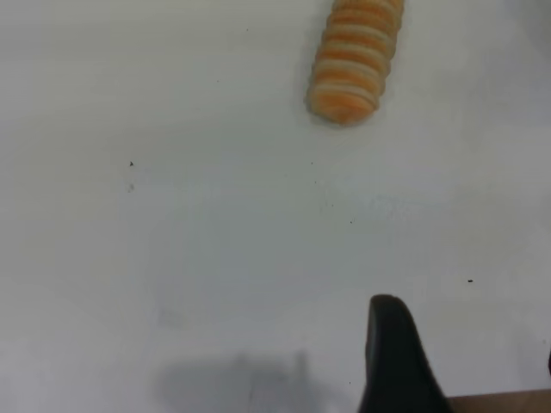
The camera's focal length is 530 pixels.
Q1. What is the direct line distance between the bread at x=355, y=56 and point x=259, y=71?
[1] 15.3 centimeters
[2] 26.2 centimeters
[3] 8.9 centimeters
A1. 3

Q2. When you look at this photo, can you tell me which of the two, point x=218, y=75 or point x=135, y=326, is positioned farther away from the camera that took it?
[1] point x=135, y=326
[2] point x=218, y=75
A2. 2

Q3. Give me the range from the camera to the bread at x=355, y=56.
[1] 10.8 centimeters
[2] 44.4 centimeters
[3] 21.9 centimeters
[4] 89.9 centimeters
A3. 2

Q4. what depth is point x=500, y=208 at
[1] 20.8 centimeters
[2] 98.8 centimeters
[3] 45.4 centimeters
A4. 3

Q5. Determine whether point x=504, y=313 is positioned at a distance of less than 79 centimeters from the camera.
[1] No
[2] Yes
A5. 2

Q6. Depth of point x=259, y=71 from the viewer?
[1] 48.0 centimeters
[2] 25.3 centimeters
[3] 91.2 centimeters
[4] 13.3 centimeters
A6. 1

